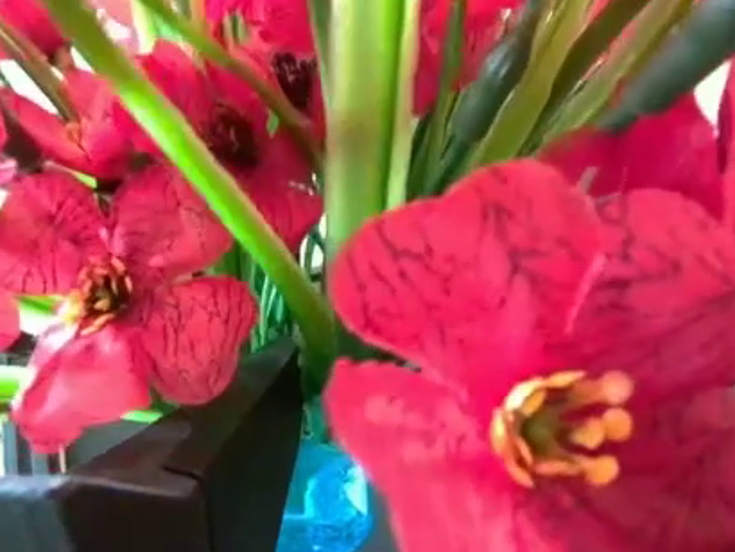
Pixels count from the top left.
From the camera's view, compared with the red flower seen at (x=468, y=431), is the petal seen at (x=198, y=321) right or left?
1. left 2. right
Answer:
1
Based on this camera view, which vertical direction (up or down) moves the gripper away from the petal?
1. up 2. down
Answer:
2
